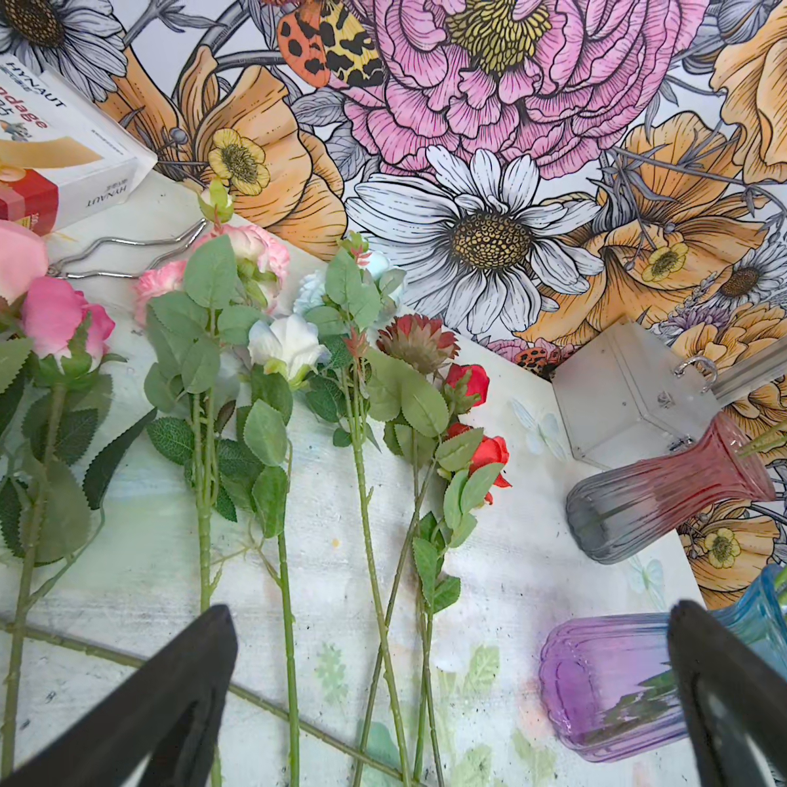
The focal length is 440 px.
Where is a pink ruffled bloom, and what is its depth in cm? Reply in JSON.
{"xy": [534, 77], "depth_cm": 42.3}
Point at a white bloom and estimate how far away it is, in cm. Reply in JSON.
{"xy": [469, 233], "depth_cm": 54.4}
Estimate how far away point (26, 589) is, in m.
0.225
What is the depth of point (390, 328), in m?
0.486
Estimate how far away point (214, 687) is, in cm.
8.8
